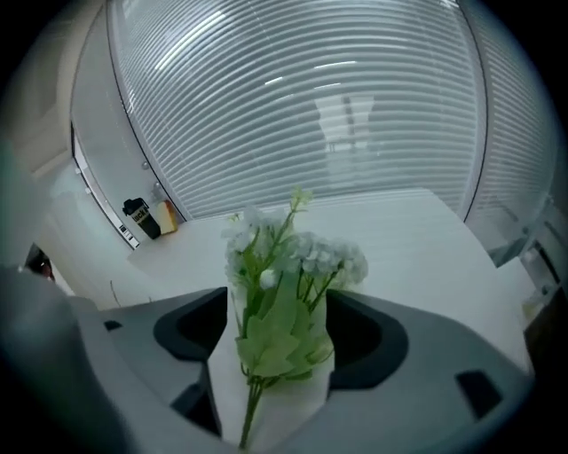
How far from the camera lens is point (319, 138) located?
0.862 feet

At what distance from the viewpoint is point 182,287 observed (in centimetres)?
26.7

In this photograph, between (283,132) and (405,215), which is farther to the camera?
(283,132)

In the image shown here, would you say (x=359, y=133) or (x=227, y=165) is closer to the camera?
(x=359, y=133)

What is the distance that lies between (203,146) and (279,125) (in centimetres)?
22.7

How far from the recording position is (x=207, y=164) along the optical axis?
357 mm

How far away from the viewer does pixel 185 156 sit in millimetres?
350

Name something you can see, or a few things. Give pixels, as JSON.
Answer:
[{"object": "flowers", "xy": [287, 265]}]

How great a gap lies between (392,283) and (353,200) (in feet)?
0.648

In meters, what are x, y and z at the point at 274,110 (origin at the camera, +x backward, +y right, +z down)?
(-0.240, -0.015, -0.252)

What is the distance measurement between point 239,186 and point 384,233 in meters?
0.387

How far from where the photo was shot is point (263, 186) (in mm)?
373

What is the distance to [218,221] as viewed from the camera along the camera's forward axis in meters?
0.415

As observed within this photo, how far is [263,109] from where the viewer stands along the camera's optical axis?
0.242m

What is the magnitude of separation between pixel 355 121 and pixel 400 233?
0.243 metres

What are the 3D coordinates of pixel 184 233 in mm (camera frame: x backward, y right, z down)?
(-440, -366, 30)

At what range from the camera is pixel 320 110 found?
22.3cm

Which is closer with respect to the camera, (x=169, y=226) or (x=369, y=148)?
(x=369, y=148)
